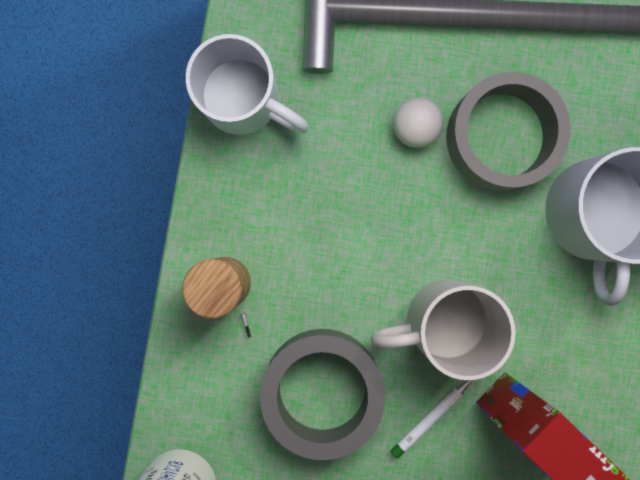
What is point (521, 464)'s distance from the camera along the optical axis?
0.71m

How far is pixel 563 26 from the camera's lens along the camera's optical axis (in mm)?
694

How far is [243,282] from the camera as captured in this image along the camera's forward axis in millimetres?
648

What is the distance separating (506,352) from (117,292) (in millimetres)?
965

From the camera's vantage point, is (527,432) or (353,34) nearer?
(527,432)

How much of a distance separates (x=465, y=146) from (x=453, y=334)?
16.8 cm

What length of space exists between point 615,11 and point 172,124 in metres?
0.91

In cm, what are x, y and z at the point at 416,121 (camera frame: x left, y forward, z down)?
(-8.1, 67.2, -9.9)

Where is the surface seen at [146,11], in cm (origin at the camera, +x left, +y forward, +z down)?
(31.1, 143.5, -40.9)

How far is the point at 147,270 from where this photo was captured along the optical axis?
1.44 meters

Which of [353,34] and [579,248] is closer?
[579,248]

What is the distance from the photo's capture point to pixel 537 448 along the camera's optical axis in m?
0.55

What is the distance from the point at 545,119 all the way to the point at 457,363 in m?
0.23

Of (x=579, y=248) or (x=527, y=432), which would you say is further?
(x=579, y=248)

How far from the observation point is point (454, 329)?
71.1 centimetres

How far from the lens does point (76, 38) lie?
143.5cm

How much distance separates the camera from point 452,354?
71.1 centimetres

